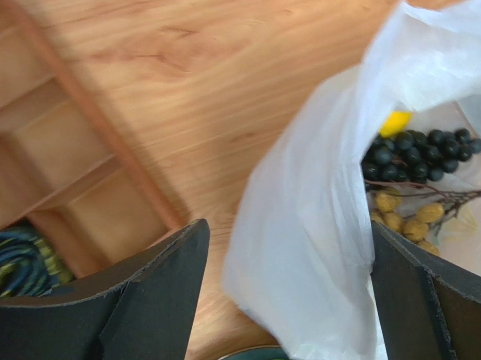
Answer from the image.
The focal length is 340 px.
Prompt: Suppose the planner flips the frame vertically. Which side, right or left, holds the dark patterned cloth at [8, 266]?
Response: left

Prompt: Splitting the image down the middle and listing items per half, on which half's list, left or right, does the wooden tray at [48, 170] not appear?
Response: right

